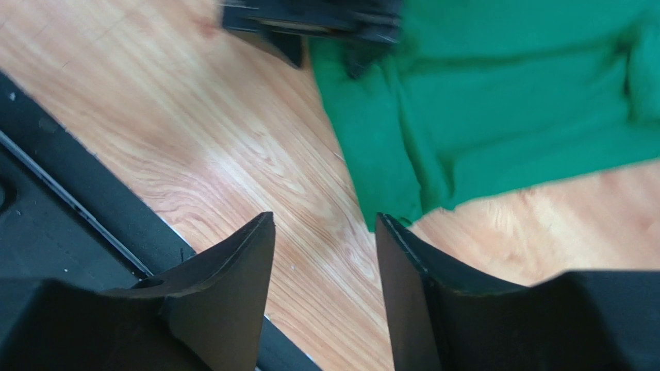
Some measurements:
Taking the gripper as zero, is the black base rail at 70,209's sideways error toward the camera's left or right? left
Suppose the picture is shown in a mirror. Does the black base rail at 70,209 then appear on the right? yes
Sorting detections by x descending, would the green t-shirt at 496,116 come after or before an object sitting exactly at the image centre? before
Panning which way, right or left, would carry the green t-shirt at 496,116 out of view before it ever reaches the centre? left
